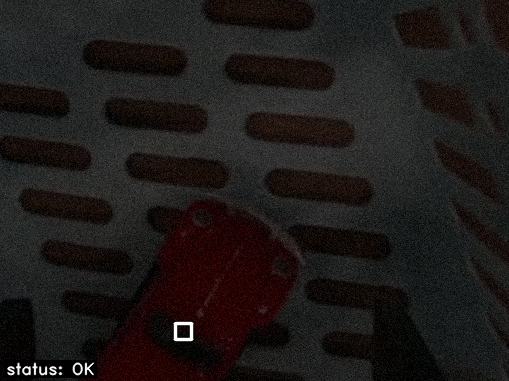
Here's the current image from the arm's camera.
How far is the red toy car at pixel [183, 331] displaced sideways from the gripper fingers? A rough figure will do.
Estimate: 9 mm left.
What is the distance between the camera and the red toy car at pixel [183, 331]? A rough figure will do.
Its depth is about 174 mm.
